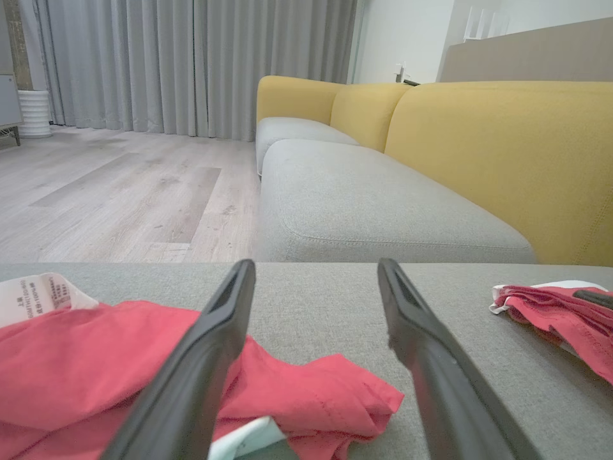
Measured from the camera, the point at column 346, row 64 is 3.35m away.
Checking the point at column 167, row 60 against the point at column 378, row 86, the farther from the camera turns out to be the point at column 167, row 60.
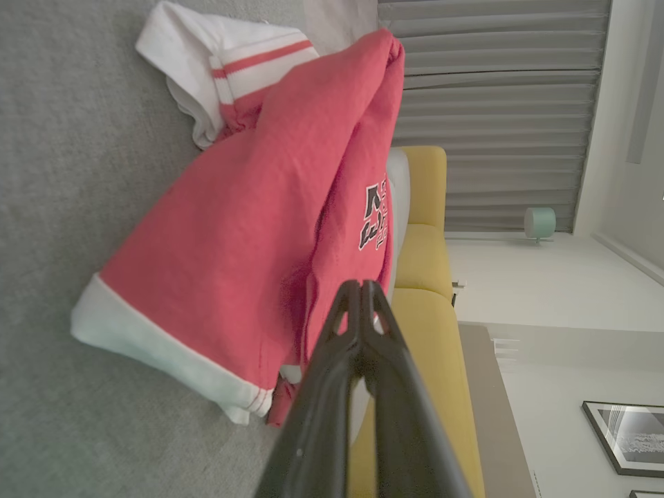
Measured from the camera, the point at column 521, row 207 is 3.41m away.
Checking the point at column 436, row 216 against the point at column 186, row 283, the farther from the camera turns out to be the point at column 436, row 216.
